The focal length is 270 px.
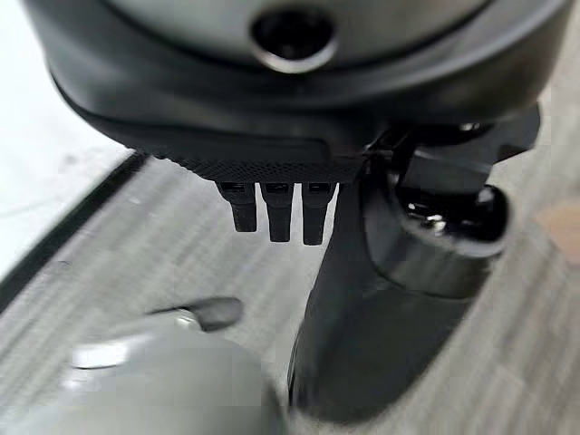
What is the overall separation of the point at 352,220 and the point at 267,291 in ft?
1.691

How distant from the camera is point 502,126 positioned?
2.24 inches

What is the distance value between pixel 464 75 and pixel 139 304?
23.74 inches

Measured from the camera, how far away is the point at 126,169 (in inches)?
21.63

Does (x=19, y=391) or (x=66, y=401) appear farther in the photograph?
(x=19, y=391)

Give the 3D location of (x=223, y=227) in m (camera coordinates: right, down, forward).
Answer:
(-0.167, 0.001, 0.573)

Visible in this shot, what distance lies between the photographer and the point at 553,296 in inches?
25.77

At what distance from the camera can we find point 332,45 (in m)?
0.044

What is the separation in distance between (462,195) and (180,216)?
57.9 centimetres

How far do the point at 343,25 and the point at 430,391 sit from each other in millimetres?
685

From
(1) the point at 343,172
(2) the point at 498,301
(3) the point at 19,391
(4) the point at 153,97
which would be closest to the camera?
(4) the point at 153,97

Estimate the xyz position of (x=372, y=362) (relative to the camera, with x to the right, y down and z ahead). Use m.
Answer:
(0.021, 0.041, 0.084)

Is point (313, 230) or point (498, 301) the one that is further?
point (498, 301)

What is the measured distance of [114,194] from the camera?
550mm

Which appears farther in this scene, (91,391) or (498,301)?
(498,301)

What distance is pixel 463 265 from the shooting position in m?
0.057

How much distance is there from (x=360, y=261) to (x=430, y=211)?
20mm

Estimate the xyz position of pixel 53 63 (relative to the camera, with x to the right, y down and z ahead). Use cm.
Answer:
(-4.3, -2.8, 4.7)

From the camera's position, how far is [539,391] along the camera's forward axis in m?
0.594

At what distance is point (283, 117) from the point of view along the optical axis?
0.173 feet

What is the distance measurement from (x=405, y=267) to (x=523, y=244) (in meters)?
0.808

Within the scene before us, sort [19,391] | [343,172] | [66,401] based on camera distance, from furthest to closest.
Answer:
[19,391]
[66,401]
[343,172]

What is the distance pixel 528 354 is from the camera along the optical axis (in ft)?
2.002
